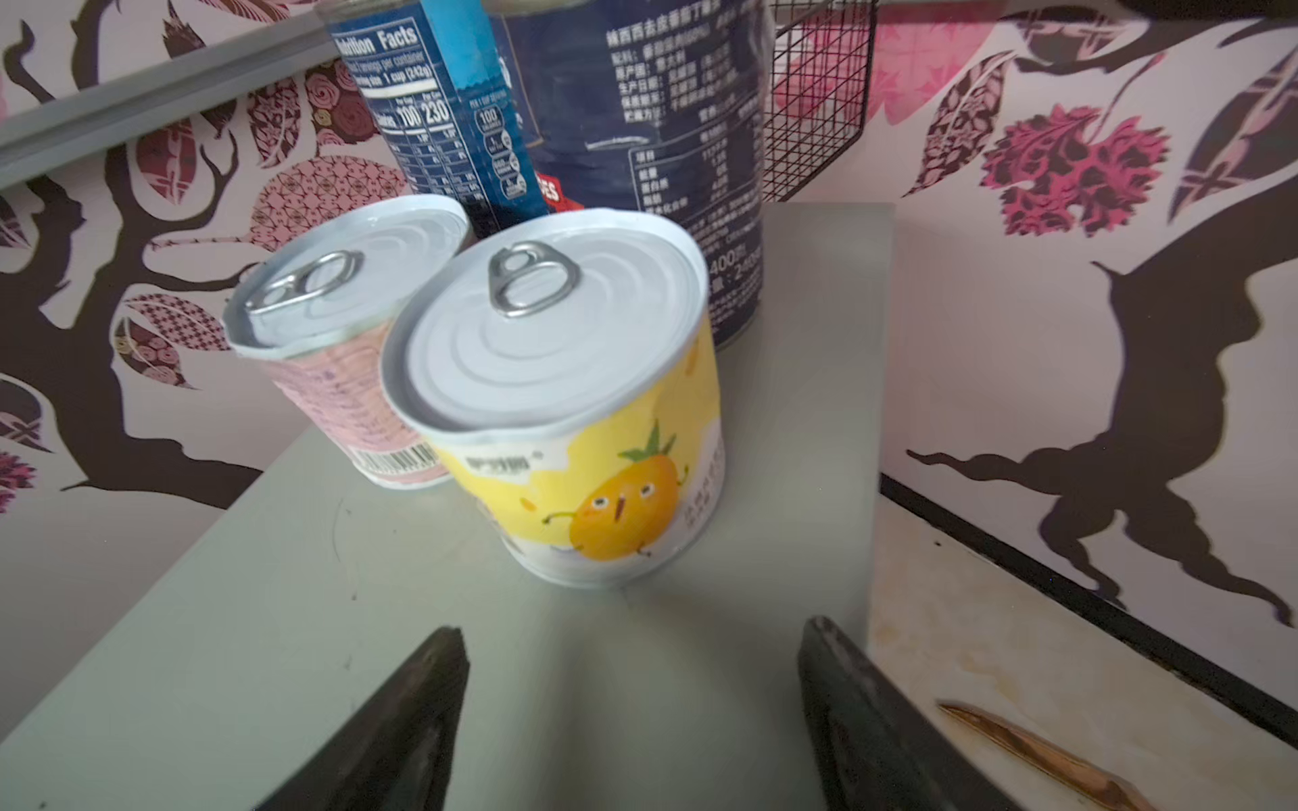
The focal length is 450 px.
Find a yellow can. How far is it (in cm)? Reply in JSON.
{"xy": [583, 434], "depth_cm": 8.1}
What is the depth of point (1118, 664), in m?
0.359
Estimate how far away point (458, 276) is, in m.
0.123
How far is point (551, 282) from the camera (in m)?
0.114
